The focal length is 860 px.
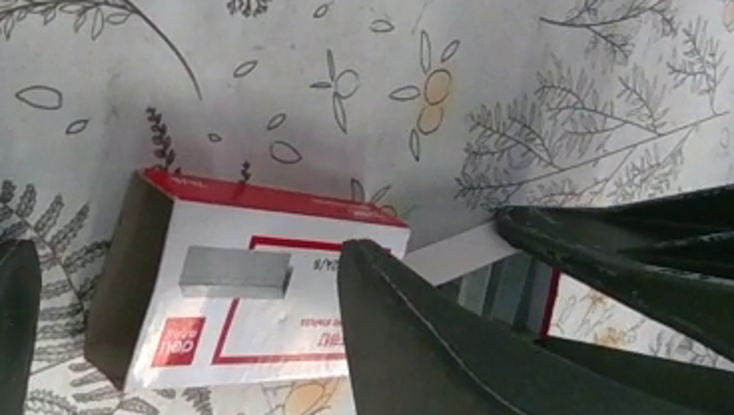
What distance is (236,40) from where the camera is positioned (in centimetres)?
16.2

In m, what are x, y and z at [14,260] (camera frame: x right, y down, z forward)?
(-0.054, 0.008, 0.125)

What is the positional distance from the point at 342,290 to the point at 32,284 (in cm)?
5.2

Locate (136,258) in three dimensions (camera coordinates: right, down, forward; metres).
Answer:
(-0.042, 0.009, 0.154)

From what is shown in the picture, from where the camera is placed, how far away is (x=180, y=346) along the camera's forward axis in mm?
158

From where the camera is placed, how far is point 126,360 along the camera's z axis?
0.499ft

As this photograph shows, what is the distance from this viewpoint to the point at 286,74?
174 mm

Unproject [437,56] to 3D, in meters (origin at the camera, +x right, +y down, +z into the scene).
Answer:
(0.016, -0.036, 0.208)

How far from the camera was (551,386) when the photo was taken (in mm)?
87

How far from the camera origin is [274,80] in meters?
0.173

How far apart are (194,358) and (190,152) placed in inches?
1.54

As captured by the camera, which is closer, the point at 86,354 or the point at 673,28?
the point at 86,354

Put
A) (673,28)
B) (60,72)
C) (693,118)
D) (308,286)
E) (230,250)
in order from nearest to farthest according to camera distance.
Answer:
1. (60,72)
2. (230,250)
3. (308,286)
4. (673,28)
5. (693,118)

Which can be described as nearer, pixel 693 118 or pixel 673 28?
pixel 673 28

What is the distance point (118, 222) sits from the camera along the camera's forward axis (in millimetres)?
157

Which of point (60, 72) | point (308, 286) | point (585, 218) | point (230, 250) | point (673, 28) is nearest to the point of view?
point (60, 72)

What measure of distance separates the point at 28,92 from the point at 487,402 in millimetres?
91

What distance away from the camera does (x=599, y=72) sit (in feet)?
0.868

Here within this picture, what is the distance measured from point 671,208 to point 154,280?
147 mm

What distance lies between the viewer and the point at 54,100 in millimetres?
138

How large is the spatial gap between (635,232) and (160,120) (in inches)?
5.34

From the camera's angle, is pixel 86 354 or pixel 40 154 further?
pixel 86 354

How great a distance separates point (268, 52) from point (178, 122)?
24 mm
